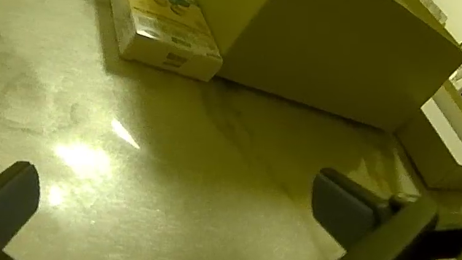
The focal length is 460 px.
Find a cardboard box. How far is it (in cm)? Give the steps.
Location: (160, 27)
Edge pixels: (112, 10), (213, 38)
Apparent span = sqrt((213 - 112)^2 + (38 - 10)^2) = 105 px
True span: about 6.9 cm
Distance = focal length * true span / apparent span = 460 * 6.9 / 105 = 30.2 cm
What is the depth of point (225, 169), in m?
0.254
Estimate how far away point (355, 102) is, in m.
0.360
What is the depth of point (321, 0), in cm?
27.9
